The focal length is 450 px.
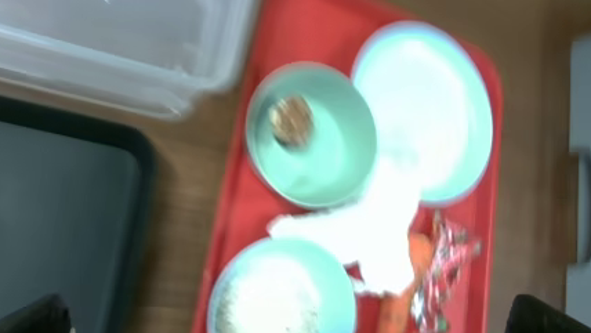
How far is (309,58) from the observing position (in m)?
0.426

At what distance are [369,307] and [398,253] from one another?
0.062 m

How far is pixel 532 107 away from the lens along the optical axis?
55.7 centimetres

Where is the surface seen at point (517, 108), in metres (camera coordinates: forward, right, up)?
(0.544, 0.270, 0.071)

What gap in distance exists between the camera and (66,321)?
9.5 cm

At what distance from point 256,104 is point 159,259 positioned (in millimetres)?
143

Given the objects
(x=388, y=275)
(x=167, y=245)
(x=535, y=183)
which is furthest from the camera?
(x=535, y=183)

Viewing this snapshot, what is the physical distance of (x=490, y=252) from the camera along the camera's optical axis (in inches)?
18.76

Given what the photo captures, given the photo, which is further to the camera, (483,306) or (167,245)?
(483,306)

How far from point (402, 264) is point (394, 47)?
0.219 meters

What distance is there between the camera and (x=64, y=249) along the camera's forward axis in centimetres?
31.8

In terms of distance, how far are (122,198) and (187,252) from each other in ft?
0.215

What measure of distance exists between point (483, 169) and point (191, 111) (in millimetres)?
308

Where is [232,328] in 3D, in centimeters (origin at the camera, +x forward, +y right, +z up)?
(35.4, -5.0, -12.7)

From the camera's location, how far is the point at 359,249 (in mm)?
379

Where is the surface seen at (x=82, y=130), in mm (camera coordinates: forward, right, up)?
(319, -154, 26)

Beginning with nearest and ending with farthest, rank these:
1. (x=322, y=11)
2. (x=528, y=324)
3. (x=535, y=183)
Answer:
(x=528, y=324)
(x=322, y=11)
(x=535, y=183)

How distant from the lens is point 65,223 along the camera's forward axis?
320 mm

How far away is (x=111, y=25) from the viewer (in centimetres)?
35.1

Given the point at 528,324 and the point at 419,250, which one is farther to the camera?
the point at 419,250

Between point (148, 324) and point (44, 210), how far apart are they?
4.41 inches

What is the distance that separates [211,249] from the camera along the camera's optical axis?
1.188 ft
